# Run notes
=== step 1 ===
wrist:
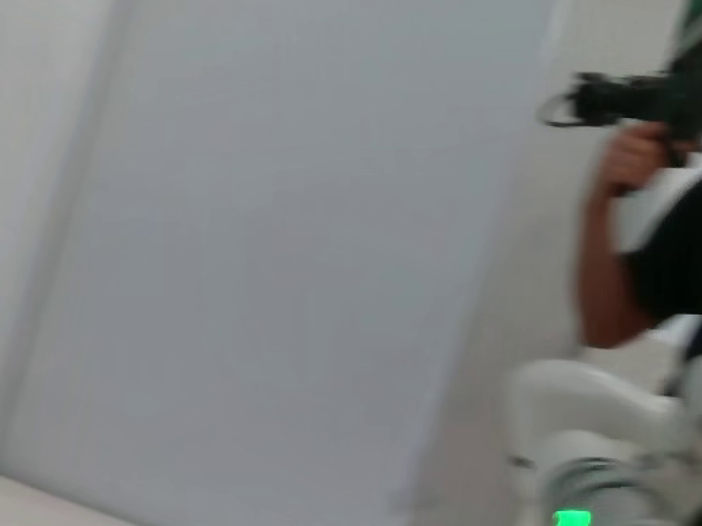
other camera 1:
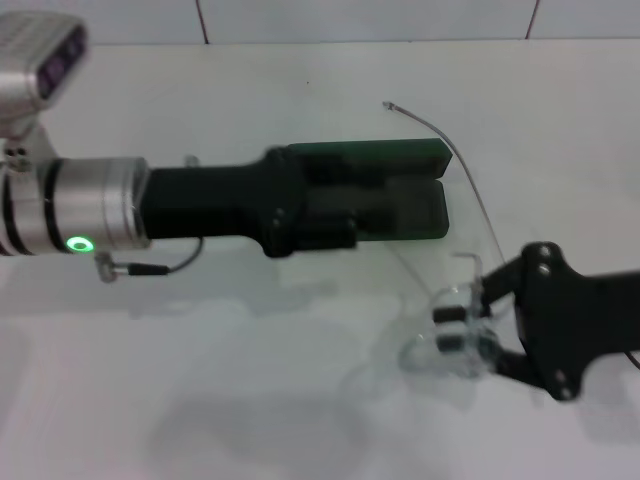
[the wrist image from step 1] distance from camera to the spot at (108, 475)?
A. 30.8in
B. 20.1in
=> A
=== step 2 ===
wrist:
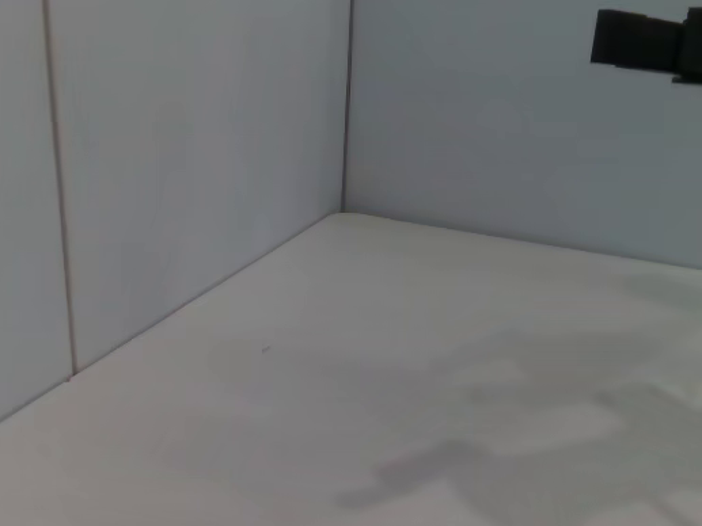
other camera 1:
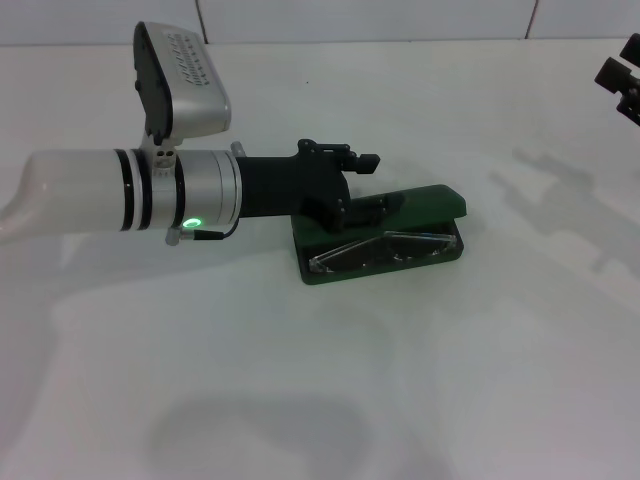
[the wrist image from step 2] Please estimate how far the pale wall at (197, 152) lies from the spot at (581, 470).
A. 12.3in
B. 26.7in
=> A
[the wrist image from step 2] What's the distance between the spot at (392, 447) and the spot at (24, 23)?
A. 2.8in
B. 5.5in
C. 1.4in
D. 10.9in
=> D
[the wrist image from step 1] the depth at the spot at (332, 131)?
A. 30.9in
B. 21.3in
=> A
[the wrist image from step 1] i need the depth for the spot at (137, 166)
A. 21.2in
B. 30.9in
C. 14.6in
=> B
